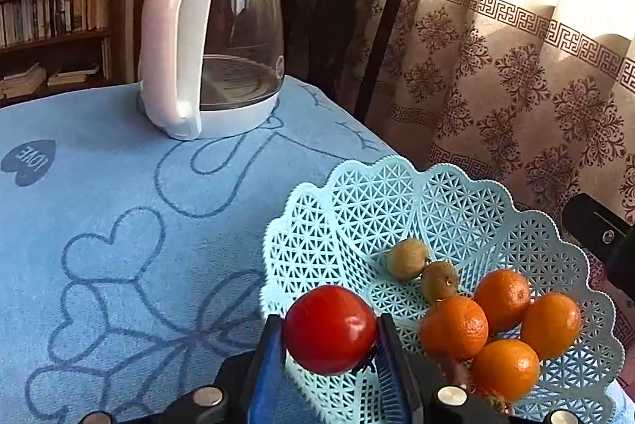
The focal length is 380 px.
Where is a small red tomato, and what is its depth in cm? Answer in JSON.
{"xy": [327, 328], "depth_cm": 10.6}
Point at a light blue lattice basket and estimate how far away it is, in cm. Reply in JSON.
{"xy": [334, 232], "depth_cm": 23.3}
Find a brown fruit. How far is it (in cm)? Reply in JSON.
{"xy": [440, 279], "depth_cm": 22.0}
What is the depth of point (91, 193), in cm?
24.8
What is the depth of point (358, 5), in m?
1.079
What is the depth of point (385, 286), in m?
0.240
